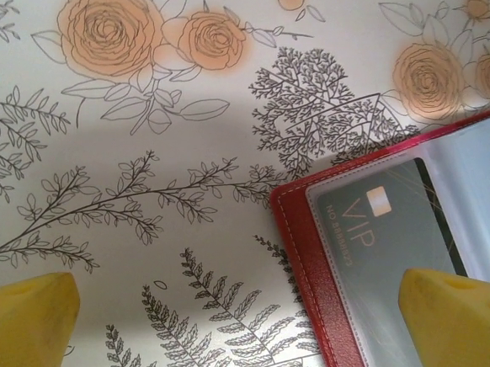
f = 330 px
Input: Identify whether the wallet is left or right of the gripper in the image. Tell me briefly.
Output: Going by the photo, right.
Input: I want to know how far the red card holder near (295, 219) is from the camera. Answer in a sentence.
Output: That's 5.0 in.
Input: In which lateral direction, left or right, does the red card holder sit relative to the gripper? Tell me briefly.
Output: Confirmed: right.
Input: Estimate the camera's range to the wallet. Tell me briefly.
Output: Depth: 5.4 in.
